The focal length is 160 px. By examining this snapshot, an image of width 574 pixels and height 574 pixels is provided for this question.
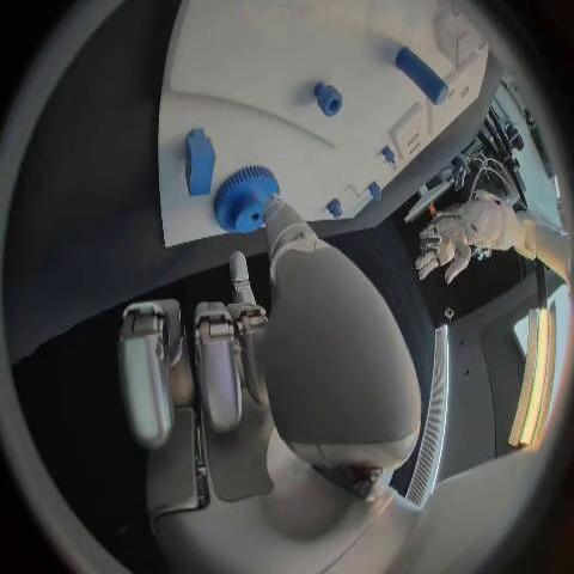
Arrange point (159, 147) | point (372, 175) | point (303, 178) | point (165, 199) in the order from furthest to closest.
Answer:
point (372, 175)
point (303, 178)
point (165, 199)
point (159, 147)

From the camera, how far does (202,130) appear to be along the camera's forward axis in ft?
0.221

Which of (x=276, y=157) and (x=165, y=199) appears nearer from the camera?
(x=165, y=199)

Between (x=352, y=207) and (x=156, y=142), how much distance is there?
0.334 metres

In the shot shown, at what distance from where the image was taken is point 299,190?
177mm

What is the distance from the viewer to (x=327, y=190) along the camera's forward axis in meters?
0.204

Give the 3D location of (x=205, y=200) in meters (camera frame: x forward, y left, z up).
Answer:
(0.117, 0.064, 0.057)

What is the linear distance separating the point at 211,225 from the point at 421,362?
2.110m

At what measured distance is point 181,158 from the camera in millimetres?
76

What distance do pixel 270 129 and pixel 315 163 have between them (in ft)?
0.224

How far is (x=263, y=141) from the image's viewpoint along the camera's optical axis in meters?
0.098

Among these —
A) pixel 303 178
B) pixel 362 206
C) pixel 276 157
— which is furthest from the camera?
pixel 362 206

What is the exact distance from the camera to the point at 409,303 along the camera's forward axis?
61.65 inches

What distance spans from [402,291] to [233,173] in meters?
2.023

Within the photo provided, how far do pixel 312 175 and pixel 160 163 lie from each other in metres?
0.147

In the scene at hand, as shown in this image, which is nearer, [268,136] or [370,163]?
[268,136]

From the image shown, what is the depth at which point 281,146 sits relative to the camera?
0.109 metres

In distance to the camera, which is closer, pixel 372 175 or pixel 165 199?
pixel 165 199

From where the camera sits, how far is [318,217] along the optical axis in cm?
26.8

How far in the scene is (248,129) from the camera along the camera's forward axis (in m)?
0.084

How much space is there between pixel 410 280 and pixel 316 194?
2384mm

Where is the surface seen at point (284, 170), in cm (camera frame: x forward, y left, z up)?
(13.5, -0.2, 8.7)

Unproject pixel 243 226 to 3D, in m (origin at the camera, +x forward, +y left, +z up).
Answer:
(0.134, 0.034, 0.042)
